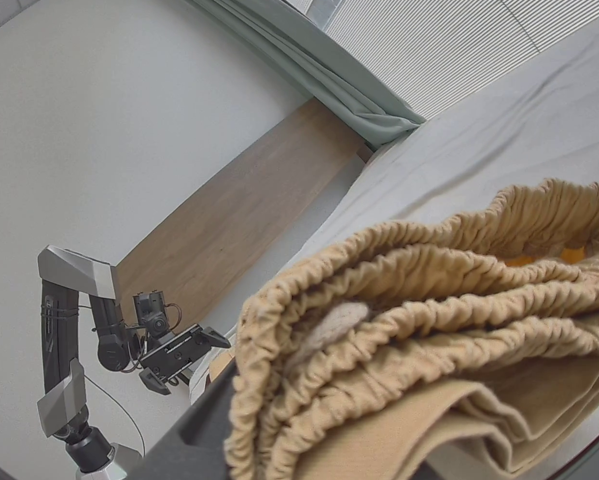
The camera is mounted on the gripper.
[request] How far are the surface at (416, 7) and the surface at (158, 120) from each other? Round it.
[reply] 124 cm
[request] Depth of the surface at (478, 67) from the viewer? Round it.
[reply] 76 cm
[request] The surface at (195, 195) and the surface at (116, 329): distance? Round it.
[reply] 74 cm
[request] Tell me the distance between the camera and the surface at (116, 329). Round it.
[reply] 34 cm
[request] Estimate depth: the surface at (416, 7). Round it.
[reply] 71 cm
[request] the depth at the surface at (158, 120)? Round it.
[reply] 99 cm
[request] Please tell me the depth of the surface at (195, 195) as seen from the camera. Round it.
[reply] 98 cm
